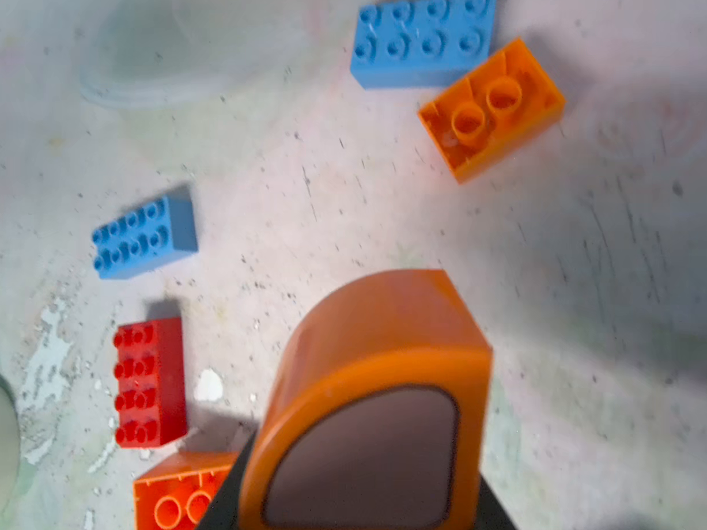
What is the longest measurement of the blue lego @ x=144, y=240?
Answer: about 6.6 centimeters
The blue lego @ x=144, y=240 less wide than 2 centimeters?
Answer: no
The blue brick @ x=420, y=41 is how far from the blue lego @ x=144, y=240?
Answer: about 18.6 centimeters
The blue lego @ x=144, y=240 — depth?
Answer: about 23.2 centimeters
